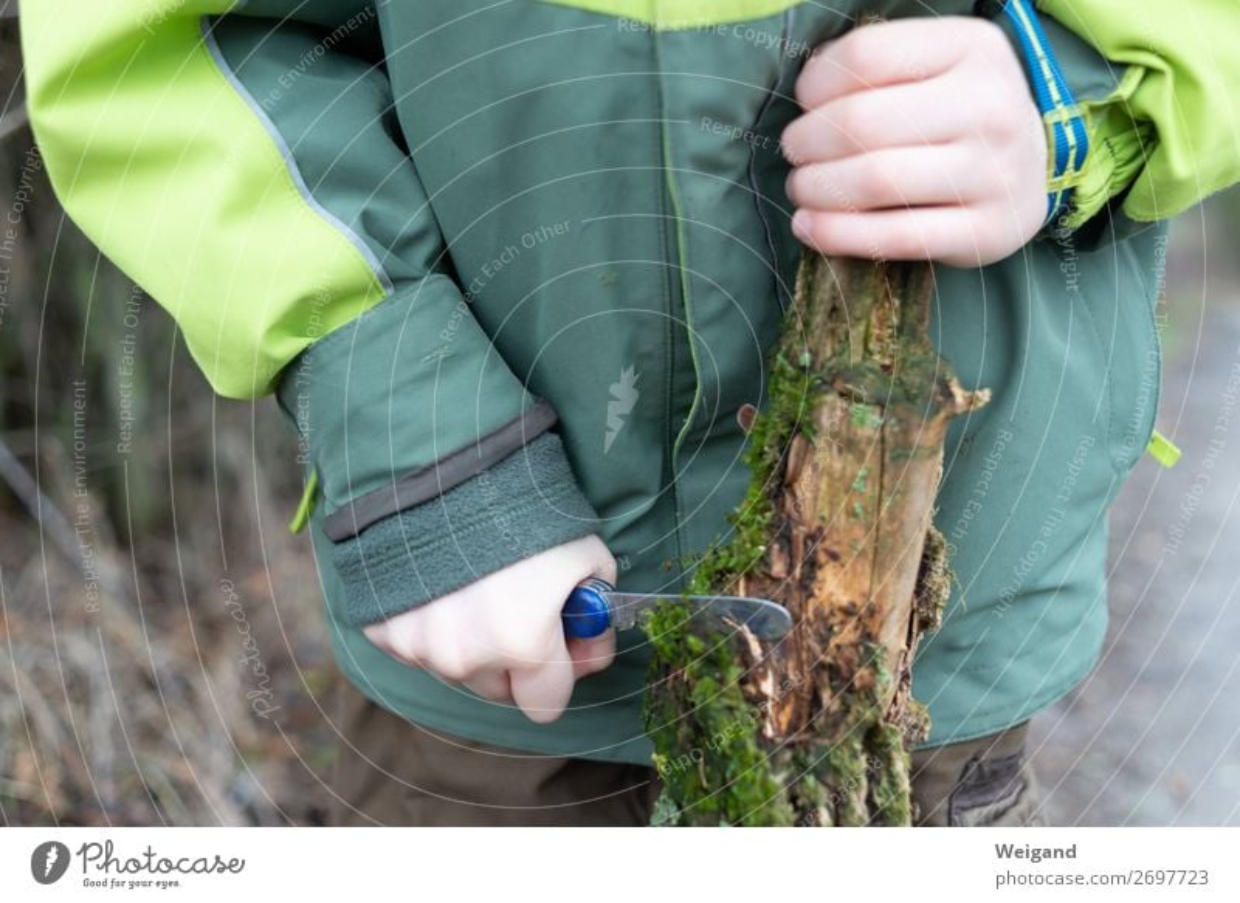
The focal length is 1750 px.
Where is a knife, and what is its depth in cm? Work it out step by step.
Pixel: (628, 606)
Edges: (566, 606), (789, 615)
Apparent span = √((789 − 566)² + (615 − 606)²) = 223 px
Physical span ≈ 8.6 cm
Distance from the camera = focal length × physical span ÷ apparent span = 1750 × 8.6 ÷ 223 = 67.5 cm
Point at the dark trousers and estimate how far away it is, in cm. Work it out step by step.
Pixel: (602, 790)
Edges: (335, 772), (1036, 790)
Apparent span = √((1036 − 335)² + (790 − 772)²) = 701 px
Physical span ≈ 32.4 cm
Distance from the camera = focal length × physical span ÷ apparent span = 1750 × 32.4 ÷ 701 = 80.9 cm
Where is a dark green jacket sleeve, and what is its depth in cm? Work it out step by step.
Pixel: (400, 361)
Edges: (298, 27), (470, 580)
Apparent span = √((470 − 298)² + (580 − 27)²) = 579 px
Physical span ≈ 22.5 cm
Distance from the camera = focal length × physical span ÷ apparent span = 1750 × 22.5 ÷ 579 = 68.0 cm
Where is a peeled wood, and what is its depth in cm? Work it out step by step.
Pixel: (823, 567)
Edges: (768, 823), (888, 265)
Apparent span = √((888 − 768)² + (823 − 265)²) = 571 px
Physical span ≈ 20.9 cm
Distance from the camera = focal length × physical span ÷ apparent span = 1750 × 20.9 ÷ 571 = 64.1 cm
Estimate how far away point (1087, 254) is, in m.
0.721
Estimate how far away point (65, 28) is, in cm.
65.2
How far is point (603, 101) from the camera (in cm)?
65.5
